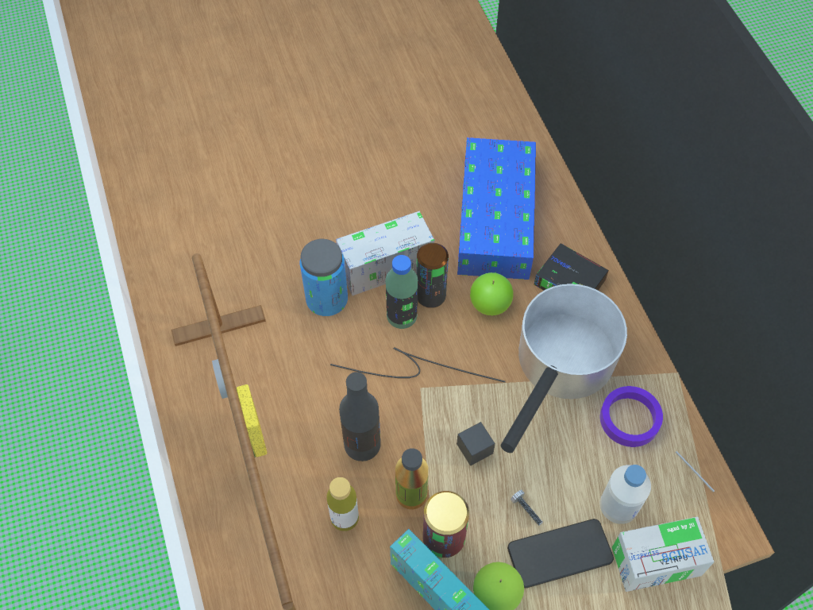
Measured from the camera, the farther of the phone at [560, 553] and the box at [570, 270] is the box.
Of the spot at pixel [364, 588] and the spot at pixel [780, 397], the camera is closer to the spot at pixel [364, 588].
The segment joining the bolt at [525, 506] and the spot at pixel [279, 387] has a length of 0.45m.
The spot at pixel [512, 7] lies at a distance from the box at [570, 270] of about 1.10m.
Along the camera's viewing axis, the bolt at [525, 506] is 1.57m out.
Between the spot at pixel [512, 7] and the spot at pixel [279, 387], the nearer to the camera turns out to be the spot at pixel [279, 387].
